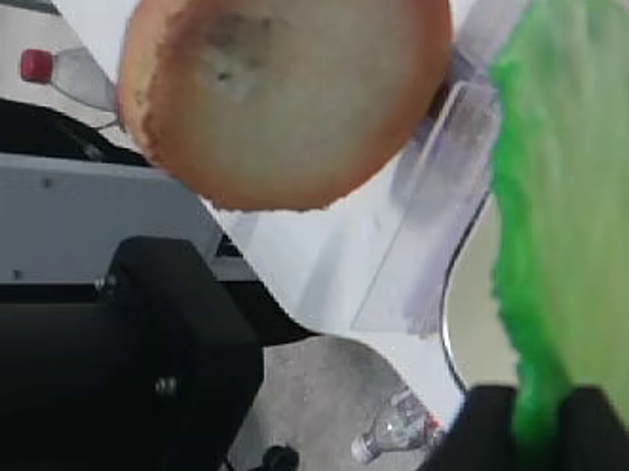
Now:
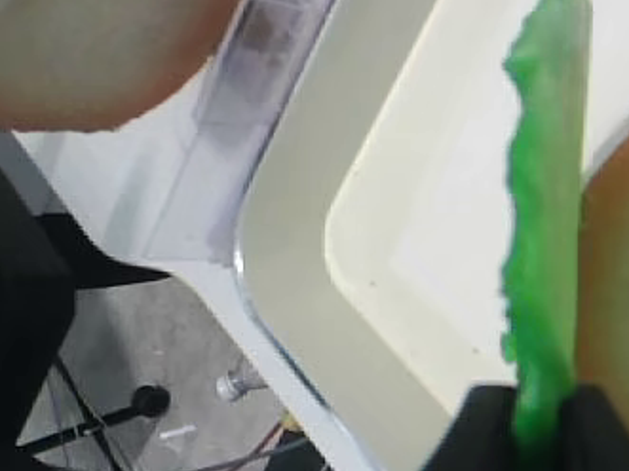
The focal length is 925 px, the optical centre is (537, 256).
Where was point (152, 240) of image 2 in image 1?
[360, 312]
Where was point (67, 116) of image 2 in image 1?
[285, 197]
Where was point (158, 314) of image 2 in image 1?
[288, 376]
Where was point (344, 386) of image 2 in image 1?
hidden
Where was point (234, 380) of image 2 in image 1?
[368, 443]
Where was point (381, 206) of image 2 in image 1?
hidden
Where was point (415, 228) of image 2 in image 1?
hidden
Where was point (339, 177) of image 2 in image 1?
hidden
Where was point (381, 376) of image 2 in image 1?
hidden
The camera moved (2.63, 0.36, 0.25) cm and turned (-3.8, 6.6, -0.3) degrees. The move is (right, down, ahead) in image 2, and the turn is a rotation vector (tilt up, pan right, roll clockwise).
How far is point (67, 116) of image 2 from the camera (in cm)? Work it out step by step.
Same point in image 1: (285, 197)
Lens distortion: small
With the camera's turn undone = (285, 197) rotated by (3.8, -6.6, 0.3) degrees = (165, 130)
Shift in x = 165 − 67 = 98 px
Pixels from centre = 165 − 537 = -372 px
Depth = (focal length × move right − pixels from centre × move ahead) / shift = (925 × 2.63 − (-372) × 0.25) / 98 = (2432.75 − (-93)) / 98 = 2525.75 / 98 = 25.8 cm
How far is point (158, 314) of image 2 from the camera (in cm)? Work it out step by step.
Same point in image 1: (288, 376)
Lens distortion: small
With the camera's turn undone = (288, 376) rotated by (3.8, -6.6, 0.3) degrees = (171, 316)
Shift in x = 171 − 158 = 13 px
Pixels from centre = 171 − 537 = -366 px
Depth = (focal length × move right − pixels from centre × move ahead) / shift = (925 × 2.63 − (-366) × 0.25) / 13 = (2432.75 − (-91.5)) / 13 = 2524.25 / 13 = 194.2 cm
